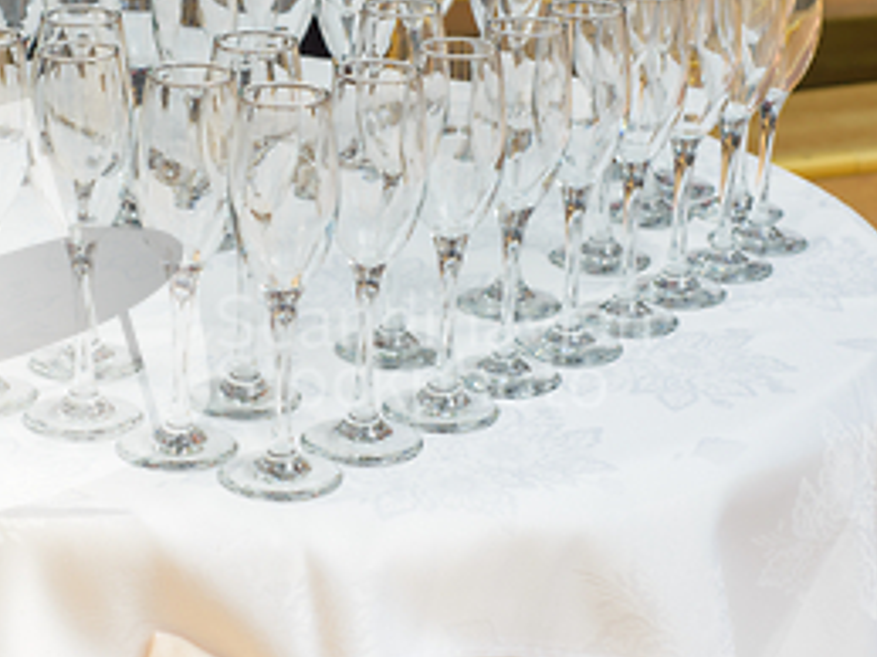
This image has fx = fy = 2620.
Q: How long do you think the champagne flute at (282, 259) is?
A: About 0.20 m
Q: What's the range from the camera to the glass base at (279, 475)?
A: About 1.29 m
Q: The glass base at (279, 475) — real length?
A: About 0.06 m
Q: Can u tell how long the glass stem at (448, 299) is
A: About 0.08 m
